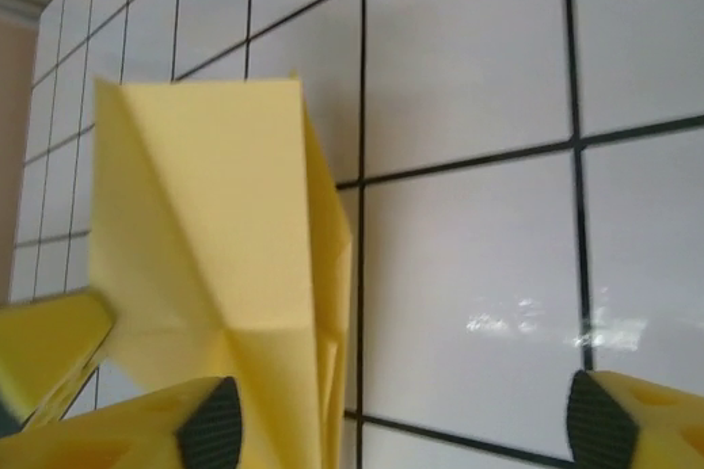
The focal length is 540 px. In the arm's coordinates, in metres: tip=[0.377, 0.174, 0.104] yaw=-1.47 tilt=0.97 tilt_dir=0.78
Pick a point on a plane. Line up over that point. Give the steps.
Plane: at (219, 227)
Spot straight below the gripper: (612, 369)
Error right in the picture ~ -0.106 m
Error up in the picture ~ 0.050 m
Picture right, in the arm's axes = (cos(yaw), sin(yaw)) = (cos(-1.47), sin(-1.47)) = (0.101, -0.995)
Picture up, in the arm's axes = (-sin(yaw), cos(yaw)) = (0.995, 0.101)
Move = error right * picture right + error up * picture up = -0.106 * (0.101, -0.995) + 0.050 * (0.995, 0.101) = (0.039, 0.111) m
Target = tip + move = (0.377, 0.174) + (0.039, 0.111) = (0.416, 0.285) m
Distance to move = sqrt(0.039**2 + 0.111**2) = 0.118 m
Lined up already (within 0.02 m)? 0.118 >= 0.02, so no
